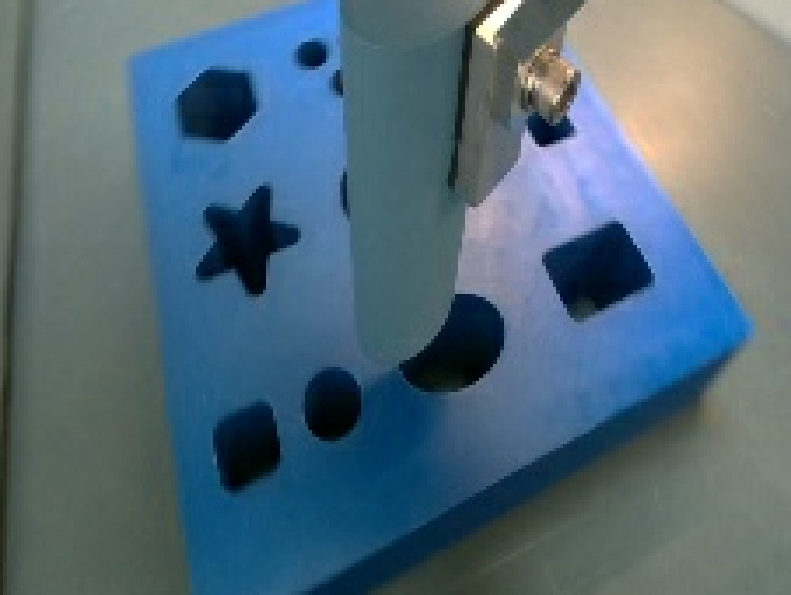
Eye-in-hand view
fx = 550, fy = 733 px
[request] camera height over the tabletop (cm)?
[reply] roughly 24.9 cm
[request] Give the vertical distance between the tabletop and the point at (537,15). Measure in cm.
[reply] roughly 18.0 cm
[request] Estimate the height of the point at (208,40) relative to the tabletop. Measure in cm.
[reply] roughly 4.9 cm
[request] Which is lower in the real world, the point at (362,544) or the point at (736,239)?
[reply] the point at (736,239)
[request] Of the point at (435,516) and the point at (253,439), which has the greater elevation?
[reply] the point at (435,516)
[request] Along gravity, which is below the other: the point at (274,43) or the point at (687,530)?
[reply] the point at (687,530)
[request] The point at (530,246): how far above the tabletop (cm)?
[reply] roughly 4.9 cm
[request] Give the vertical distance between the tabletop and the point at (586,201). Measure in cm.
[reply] roughly 5.0 cm
